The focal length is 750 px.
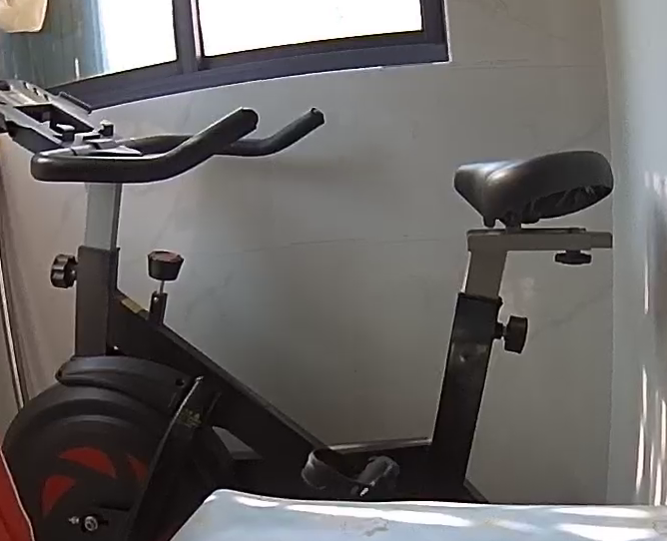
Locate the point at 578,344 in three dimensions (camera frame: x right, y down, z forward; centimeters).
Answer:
(45.0, 12.7, 132.6)

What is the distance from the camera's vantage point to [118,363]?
114.6 centimetres

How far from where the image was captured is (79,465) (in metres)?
1.188

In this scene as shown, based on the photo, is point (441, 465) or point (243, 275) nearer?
point (441, 465)

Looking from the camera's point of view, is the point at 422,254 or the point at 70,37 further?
the point at 70,37

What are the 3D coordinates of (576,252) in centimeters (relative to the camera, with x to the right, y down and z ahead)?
(33.8, -3.4, 101.8)

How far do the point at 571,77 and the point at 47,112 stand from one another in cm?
86.5

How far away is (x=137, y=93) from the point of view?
1453 millimetres

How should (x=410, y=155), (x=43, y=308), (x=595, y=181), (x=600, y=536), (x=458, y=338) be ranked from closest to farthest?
1. (x=600, y=536)
2. (x=595, y=181)
3. (x=458, y=338)
4. (x=410, y=155)
5. (x=43, y=308)

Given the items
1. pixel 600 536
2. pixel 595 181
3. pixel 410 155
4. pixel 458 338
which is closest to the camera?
pixel 600 536

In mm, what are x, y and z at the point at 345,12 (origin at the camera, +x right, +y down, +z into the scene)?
(19, -518, 1431)

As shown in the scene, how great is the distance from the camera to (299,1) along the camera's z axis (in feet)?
4.715

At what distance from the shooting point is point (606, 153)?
1239mm

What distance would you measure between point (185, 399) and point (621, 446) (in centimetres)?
75.6

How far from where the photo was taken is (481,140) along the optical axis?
1278mm

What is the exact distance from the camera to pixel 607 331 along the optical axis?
1.312 m

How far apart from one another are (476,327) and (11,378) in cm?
93.4

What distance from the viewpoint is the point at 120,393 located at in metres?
1.149

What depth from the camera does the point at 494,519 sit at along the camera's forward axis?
2.305ft

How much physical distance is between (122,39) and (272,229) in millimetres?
555

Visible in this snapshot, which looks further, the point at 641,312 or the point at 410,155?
the point at 410,155

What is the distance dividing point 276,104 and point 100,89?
421 mm

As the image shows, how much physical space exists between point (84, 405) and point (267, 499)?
1.617 feet
